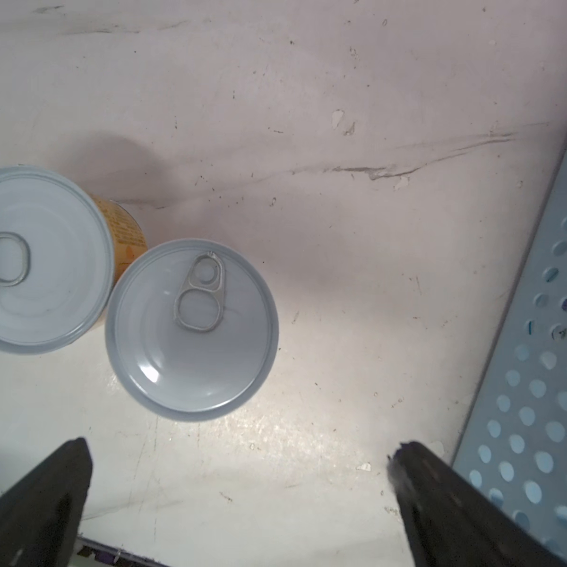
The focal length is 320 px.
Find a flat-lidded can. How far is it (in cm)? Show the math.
Position in the image: (193, 322)
Endpoints: (192, 239), (192, 420)
Span in pixels = 420 - 239 = 181 px
Real span ~ 7.4 cm
Depth = focal length * real span / span in pixels = 320 * 7.4 / 181 = 13.1 cm
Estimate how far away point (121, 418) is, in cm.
20.0
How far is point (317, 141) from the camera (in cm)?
19.5
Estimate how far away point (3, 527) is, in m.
0.065
